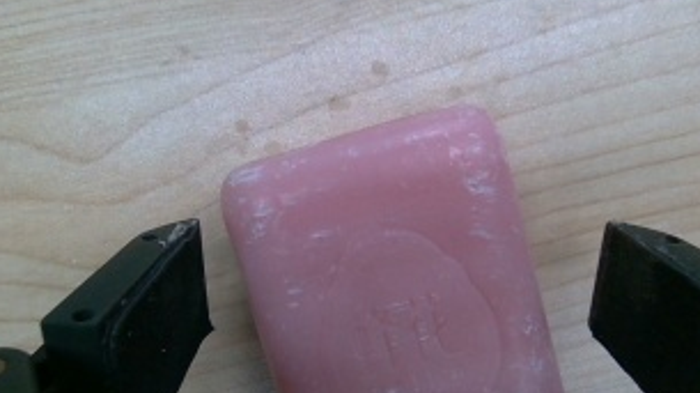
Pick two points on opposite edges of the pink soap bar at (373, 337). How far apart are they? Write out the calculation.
True size ≈ 5.0 cm
Edges: (268, 368), (538, 291)
Size in pixels = √((538 - 268)² + (368 - 291)²) = 281 px
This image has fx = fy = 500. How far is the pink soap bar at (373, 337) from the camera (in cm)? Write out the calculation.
Distance from the camera = focal length × true size / size in pixels = 500 × 5.0 / 281 = 8.9 cm
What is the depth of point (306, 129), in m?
0.114
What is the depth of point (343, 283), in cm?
8.7
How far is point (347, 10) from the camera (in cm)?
11.1
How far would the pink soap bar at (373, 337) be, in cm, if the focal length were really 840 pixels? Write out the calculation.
Distance from the camera = focal length × true size / size in pixels = 840 × 5.0 / 281 = 14.9 cm
